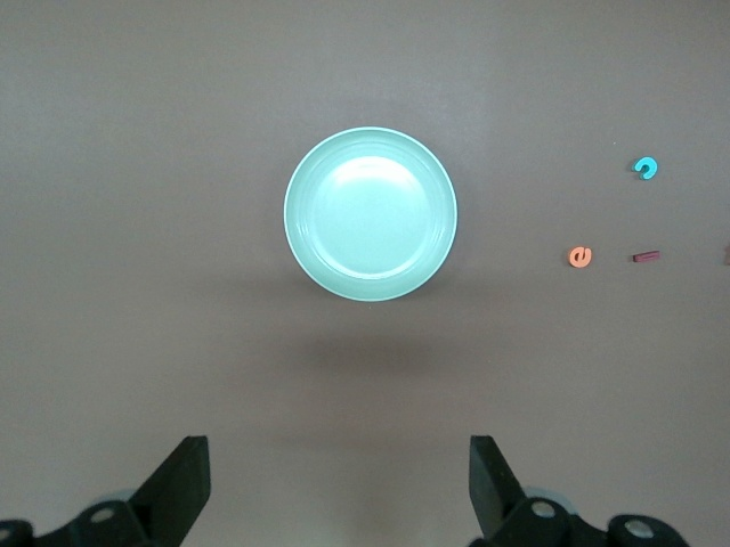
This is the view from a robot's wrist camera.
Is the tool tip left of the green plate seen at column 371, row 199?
Yes
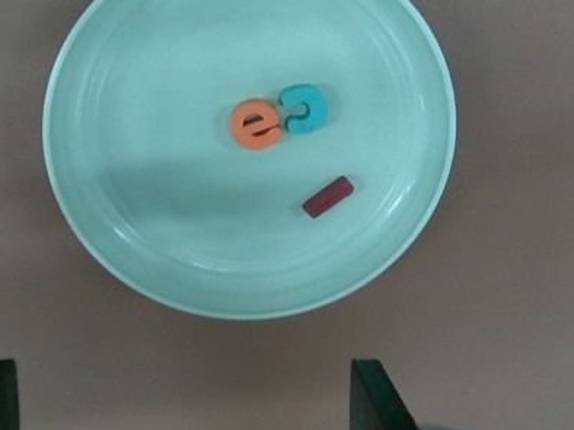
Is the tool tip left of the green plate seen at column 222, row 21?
Yes
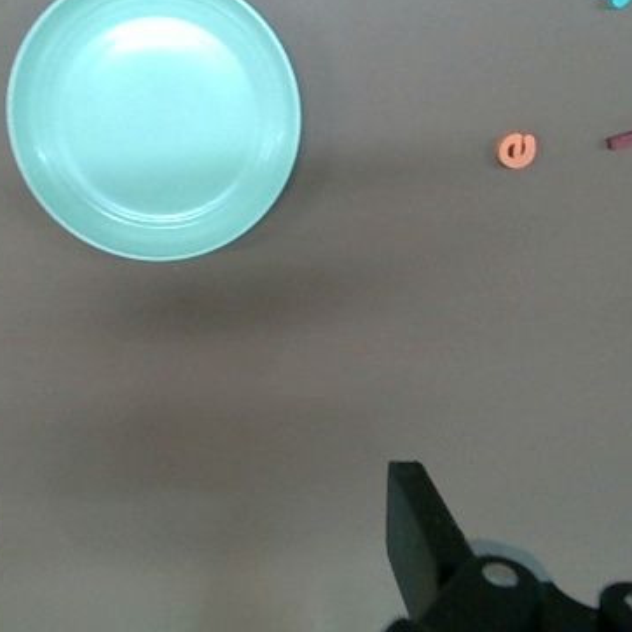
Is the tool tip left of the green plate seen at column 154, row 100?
No
